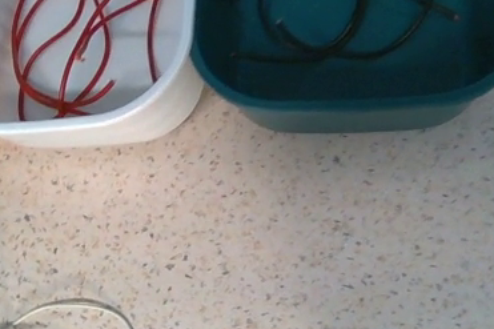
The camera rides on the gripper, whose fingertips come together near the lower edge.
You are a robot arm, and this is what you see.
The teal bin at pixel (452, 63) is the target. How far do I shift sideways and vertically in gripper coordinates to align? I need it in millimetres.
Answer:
119 mm right and 29 mm down.
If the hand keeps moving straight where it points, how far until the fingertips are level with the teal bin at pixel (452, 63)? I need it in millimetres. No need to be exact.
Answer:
213 mm.
